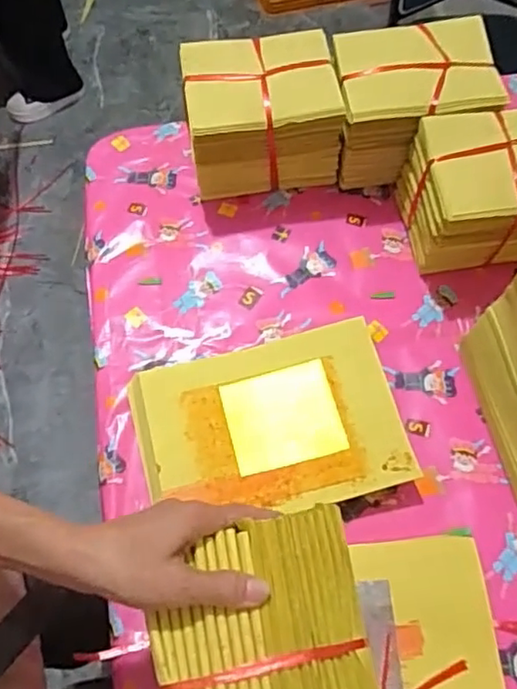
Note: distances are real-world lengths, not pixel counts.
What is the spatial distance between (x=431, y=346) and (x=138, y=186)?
38.7 centimetres

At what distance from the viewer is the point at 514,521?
1.901 ft

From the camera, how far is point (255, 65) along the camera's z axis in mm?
615

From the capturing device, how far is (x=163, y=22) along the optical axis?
5.941 feet

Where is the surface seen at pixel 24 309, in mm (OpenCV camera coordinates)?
(-568, -89, 1485)

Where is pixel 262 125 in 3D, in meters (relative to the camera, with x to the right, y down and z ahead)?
(0.004, -0.222, 0.607)

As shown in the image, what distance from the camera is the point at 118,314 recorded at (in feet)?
2.181

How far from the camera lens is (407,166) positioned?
2.156ft

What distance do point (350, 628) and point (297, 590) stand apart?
0.129 feet

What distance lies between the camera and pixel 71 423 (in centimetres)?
140.4

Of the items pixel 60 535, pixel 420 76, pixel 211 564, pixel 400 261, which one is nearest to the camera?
pixel 60 535

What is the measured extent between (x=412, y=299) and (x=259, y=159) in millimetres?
223

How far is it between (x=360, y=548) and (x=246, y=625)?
0.163 m

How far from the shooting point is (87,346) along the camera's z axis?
1.438 meters

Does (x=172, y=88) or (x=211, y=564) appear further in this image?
(x=172, y=88)

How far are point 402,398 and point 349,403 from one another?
69mm

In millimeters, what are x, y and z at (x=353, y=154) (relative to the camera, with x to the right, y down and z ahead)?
(102, -205, 653)

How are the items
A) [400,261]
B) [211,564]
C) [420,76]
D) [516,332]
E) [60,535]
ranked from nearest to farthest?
[60,535]
[211,564]
[516,332]
[420,76]
[400,261]

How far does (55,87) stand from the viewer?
5.603 ft

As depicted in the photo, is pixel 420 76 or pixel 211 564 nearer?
pixel 211 564

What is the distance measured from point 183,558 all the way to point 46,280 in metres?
1.258

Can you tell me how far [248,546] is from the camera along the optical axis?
1.391ft

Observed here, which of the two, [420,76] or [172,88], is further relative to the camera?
[172,88]
